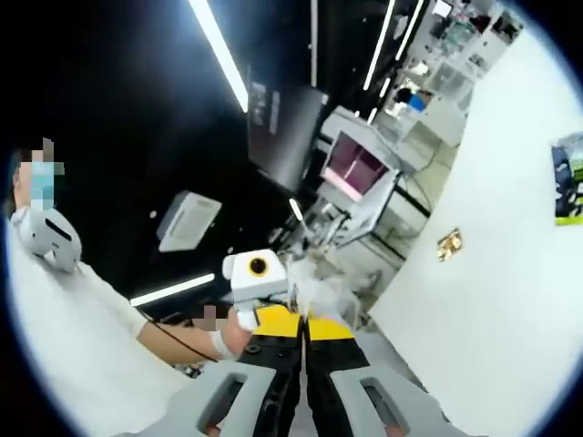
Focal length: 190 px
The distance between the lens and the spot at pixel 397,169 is 58 cm.
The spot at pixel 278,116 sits 64 cm from the camera.
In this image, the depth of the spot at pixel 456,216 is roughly 33 cm.
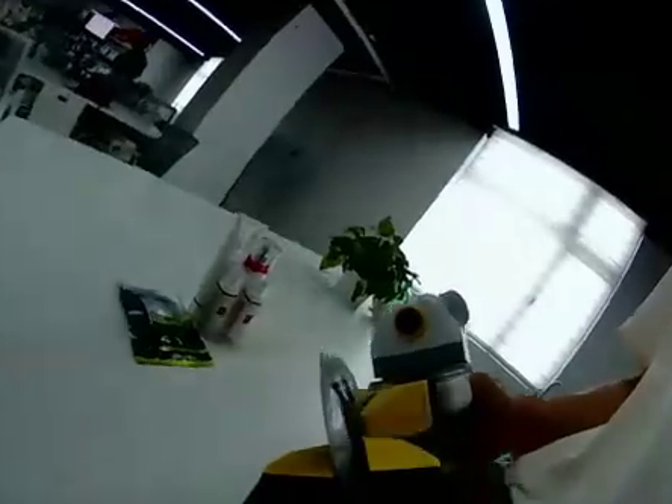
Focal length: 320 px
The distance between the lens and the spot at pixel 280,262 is 119 cm.
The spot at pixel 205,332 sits 44 cm from the camera.
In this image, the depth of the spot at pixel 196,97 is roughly 298 cm.
